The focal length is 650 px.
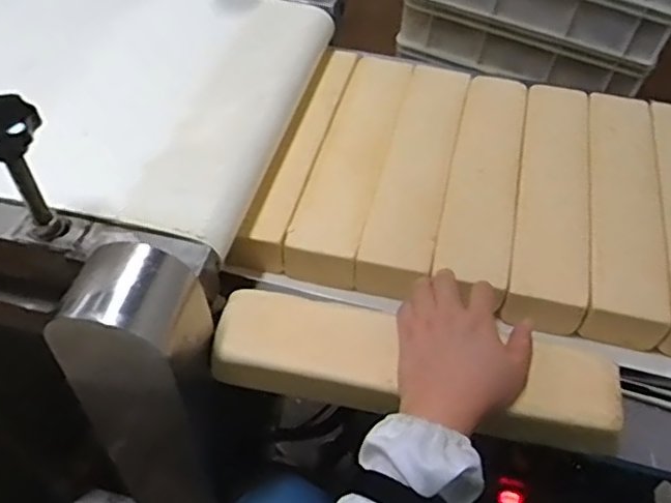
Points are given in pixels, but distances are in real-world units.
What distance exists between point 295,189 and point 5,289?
0.308 meters

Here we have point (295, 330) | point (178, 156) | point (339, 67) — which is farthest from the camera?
point (339, 67)

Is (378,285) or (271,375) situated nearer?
(271,375)

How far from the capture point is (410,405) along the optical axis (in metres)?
0.536

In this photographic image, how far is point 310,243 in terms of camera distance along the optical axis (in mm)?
663

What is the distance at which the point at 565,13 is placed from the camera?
1467 millimetres

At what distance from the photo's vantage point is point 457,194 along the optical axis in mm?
708

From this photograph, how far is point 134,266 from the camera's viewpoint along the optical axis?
50.0cm

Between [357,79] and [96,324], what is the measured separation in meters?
0.489

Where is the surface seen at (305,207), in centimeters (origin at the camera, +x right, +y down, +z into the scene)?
(-3.2, -4.7, 69.7)

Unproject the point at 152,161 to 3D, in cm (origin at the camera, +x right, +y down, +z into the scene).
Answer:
(-18.2, -8.9, 65.1)

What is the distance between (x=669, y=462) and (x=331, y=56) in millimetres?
619

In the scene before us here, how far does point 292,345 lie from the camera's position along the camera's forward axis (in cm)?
57.6

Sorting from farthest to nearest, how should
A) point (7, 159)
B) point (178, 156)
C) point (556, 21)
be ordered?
point (556, 21)
point (178, 156)
point (7, 159)

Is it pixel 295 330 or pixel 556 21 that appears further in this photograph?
pixel 556 21

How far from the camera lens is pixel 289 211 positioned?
0.689 m

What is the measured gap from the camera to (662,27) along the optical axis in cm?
138.5

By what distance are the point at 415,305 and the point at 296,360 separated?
0.379 feet

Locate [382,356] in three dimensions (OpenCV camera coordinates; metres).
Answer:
(0.041, 0.092, 0.565)

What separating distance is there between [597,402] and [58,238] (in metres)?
0.486

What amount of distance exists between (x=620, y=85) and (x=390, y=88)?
3.184 ft

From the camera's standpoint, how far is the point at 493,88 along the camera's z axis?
0.826 metres

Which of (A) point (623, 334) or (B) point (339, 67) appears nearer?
(A) point (623, 334)
